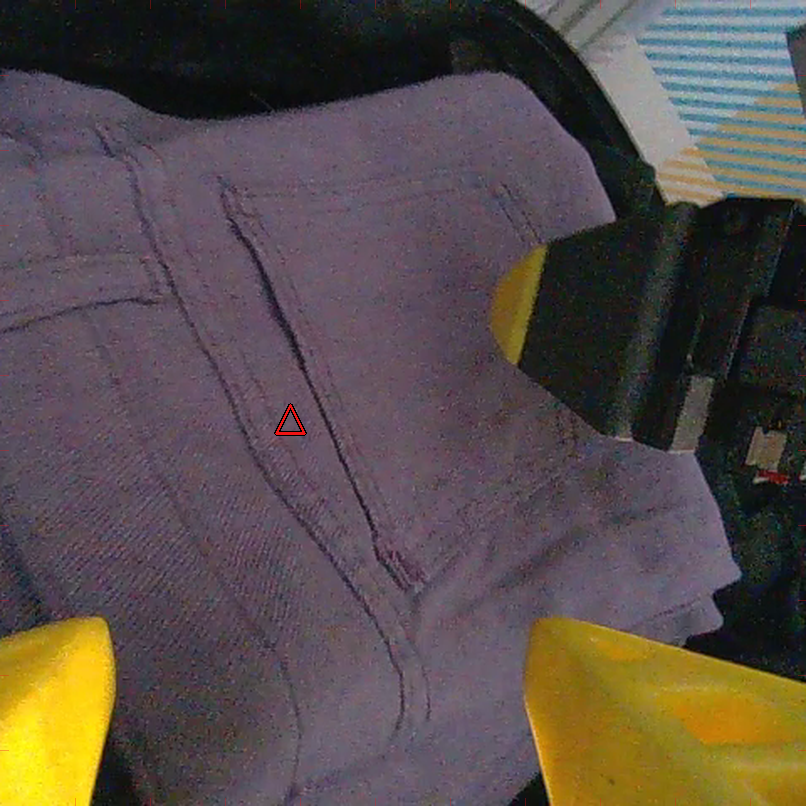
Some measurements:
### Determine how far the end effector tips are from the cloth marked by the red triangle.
about 8.9 cm

